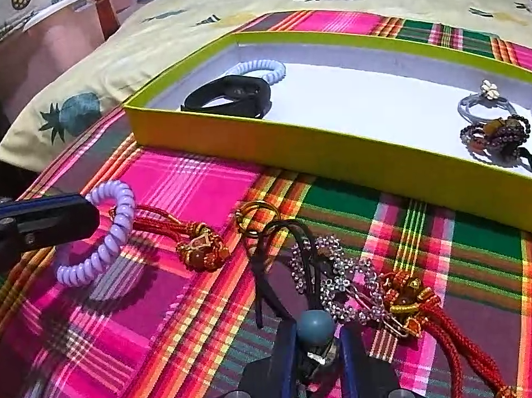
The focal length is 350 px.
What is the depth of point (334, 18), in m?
0.383
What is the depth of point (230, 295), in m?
0.142
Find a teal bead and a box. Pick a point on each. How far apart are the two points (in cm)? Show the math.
Teal bead: at (315, 329), depth ≈ 11.3 cm
Box: at (362, 110), depth ≈ 22.2 cm
Offset in the image plane ≈ 12.6 cm
Depth offset = 22.2 − 11.3 = 10.9 cm
Straight-line distance = √(offset in the image plane² + depth offset²) = √(12.6² + 10.9²) = 16.7 cm
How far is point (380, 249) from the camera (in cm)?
15.3
